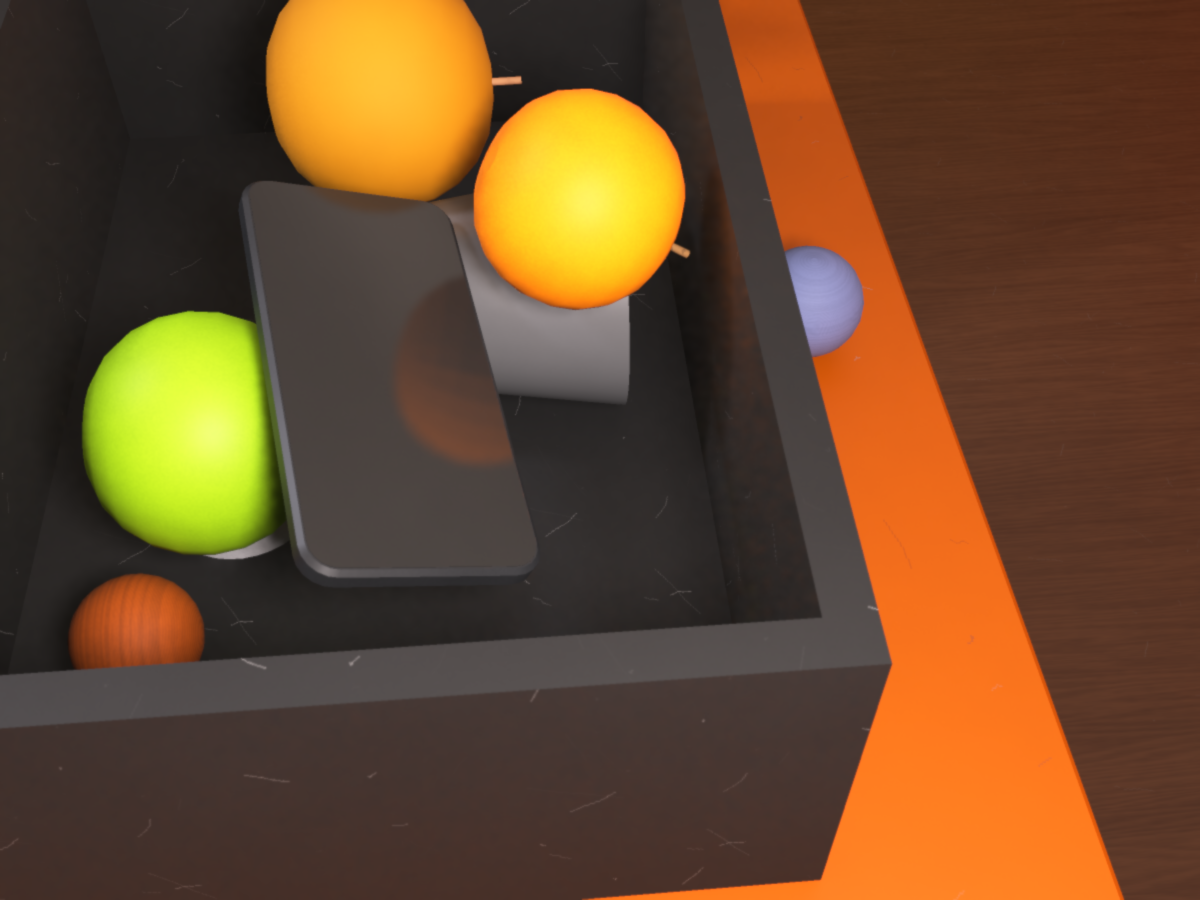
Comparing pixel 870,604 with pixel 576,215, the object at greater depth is pixel 576,215.
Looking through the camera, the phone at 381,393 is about 386 mm away.
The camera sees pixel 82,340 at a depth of 522 mm.
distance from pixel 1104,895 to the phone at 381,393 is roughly 255 mm
